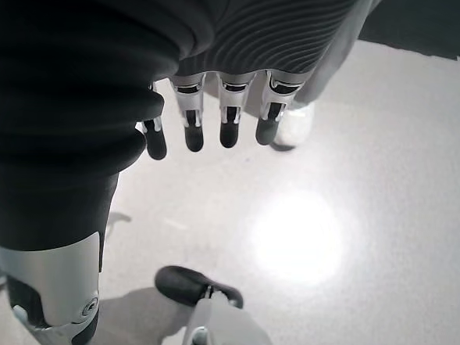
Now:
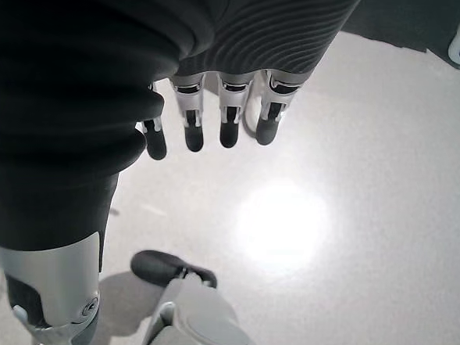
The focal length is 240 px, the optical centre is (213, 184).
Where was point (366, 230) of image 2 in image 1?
[402, 247]
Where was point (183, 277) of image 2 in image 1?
[209, 296]
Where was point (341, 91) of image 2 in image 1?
[368, 101]
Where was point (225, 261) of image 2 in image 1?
[251, 279]
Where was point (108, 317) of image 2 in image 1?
[131, 334]
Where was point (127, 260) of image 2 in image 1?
[151, 276]
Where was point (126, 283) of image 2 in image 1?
[149, 300]
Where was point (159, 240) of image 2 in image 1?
[183, 256]
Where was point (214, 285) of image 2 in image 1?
[240, 305]
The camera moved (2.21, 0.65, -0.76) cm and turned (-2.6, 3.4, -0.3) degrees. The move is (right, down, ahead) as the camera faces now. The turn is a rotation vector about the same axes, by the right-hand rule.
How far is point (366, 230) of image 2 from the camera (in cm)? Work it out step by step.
Match in image 1: (402, 247)
Lens distortion: small
Corrected for the turn = (402, 247) rotated by (2.6, -3.4, 0.3) degrees = (378, 234)
Parallax in x = 378 - 366 = 12 px
Pixels from centre = 378 - 213 = 165 px
Depth = (focal length · move right - pixels from centre · move ahead) / parallax = (240 · 2.21 - 165 · (-0.76)) / 12 = (530.4 - (-125.4)) / 12 = 655.8 / 12 = 54.6 cm
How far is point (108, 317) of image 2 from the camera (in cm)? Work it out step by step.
Match in image 1: (131, 334)
Lens distortion: small
Corrected for the turn = (131, 334) rotated by (2.6, -3.4, 0.3) degrees = (116, 322)
Parallax in x = 116 - 108 = 8 px, too small to triangulate
Depth by eye ≈ 50.0 cm
